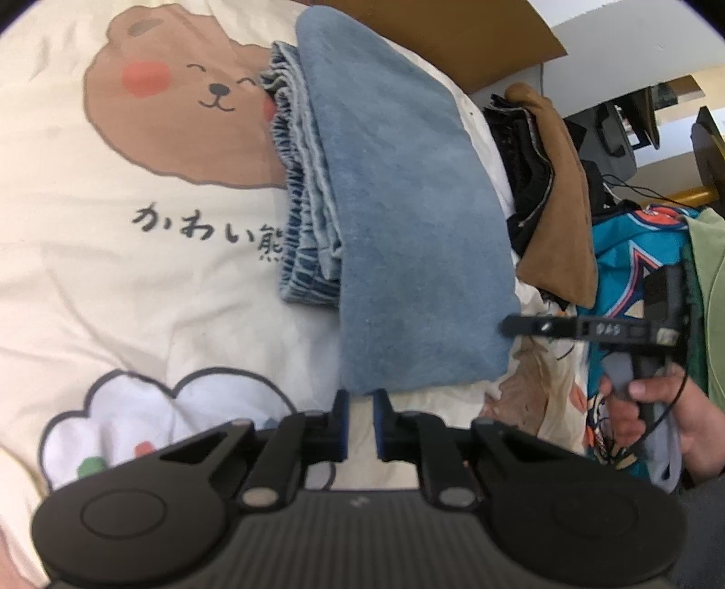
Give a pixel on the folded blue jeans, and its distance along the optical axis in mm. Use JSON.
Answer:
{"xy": [399, 218], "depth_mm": 196}

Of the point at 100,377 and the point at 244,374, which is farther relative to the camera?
the point at 244,374

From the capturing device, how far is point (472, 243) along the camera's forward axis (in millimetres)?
258

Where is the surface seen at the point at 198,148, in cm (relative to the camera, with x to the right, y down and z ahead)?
(-9.8, -10.8, 17.2)

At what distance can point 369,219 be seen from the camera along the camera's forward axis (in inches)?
6.87

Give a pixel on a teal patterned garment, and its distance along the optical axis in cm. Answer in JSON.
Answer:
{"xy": [635, 254], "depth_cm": 43.8}

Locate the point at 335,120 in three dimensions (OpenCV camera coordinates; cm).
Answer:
(-1.2, -11.1, 16.1)

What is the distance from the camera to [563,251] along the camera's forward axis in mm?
375

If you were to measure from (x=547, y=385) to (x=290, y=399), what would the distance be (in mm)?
401

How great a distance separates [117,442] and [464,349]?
0.235m

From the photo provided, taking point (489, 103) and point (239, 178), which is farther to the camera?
point (489, 103)

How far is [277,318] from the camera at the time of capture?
0.636 ft

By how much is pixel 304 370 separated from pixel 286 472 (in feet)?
0.433

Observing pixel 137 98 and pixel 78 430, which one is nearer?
pixel 78 430

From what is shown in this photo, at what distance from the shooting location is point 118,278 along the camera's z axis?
0.138 metres

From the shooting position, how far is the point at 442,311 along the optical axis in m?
0.227

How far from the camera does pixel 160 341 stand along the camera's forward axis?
0.489 feet

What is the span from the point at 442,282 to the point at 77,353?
223mm

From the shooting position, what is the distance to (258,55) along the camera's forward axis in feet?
0.677
